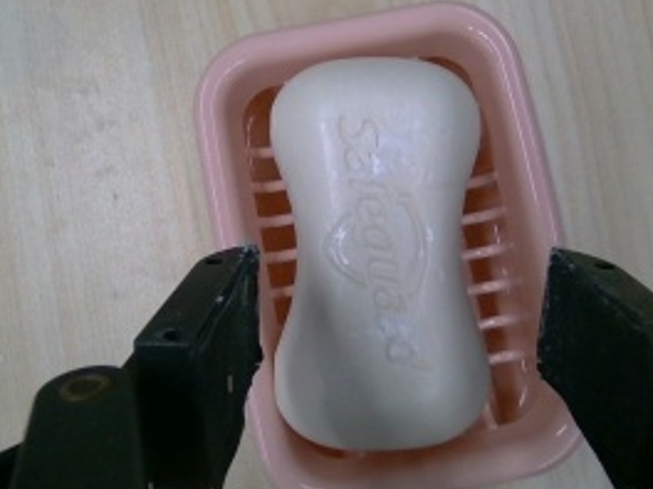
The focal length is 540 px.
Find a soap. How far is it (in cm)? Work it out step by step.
Position in the image: (382, 250)
Opposite edges: (376, 57), (384, 450)
Apparent size = sqrt((384 - 376)^2 + (450 - 57)^2) = 393 px
True size: about 9.2 cm
Distance from the camera = focal length * true size / apparent size = 540 * 9.2 / 393 = 12.6 cm
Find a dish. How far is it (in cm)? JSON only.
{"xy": [228, 154], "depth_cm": 13.5}
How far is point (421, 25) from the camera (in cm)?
13.7
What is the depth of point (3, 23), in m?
0.17
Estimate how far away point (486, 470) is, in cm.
13.1
